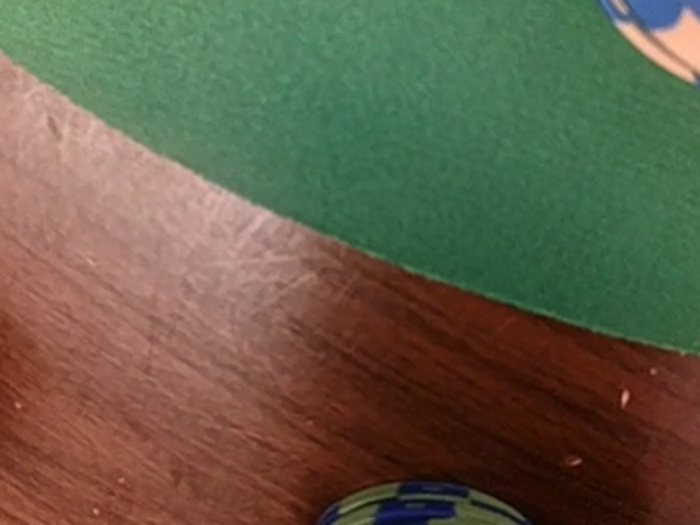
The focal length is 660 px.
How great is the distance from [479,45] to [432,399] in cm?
4.7

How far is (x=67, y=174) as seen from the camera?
0.283ft

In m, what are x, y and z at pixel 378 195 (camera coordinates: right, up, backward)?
(0.003, 0.008, -0.076)

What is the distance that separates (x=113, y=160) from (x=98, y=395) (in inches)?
1.52

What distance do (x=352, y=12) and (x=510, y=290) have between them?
0.037 meters

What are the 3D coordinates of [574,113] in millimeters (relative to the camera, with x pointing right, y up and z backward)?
(24, 16, -68)

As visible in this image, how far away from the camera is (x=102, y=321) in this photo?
0.094 meters

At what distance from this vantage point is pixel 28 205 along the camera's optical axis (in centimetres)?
8.9

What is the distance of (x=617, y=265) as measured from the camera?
73 millimetres

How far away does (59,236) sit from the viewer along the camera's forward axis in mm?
90

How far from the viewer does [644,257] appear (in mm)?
72

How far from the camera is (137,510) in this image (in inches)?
4.25

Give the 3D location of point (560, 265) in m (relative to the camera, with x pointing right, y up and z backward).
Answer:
(0.025, 0.000, -0.075)

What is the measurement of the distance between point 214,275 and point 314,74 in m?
0.030

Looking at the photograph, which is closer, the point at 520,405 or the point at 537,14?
the point at 537,14

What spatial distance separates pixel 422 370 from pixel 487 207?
0.97 inches

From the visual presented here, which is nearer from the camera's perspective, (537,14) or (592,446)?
(537,14)

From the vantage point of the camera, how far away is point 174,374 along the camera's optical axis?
95 mm

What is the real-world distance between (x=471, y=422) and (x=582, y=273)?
27 millimetres

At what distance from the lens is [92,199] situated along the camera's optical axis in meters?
0.087
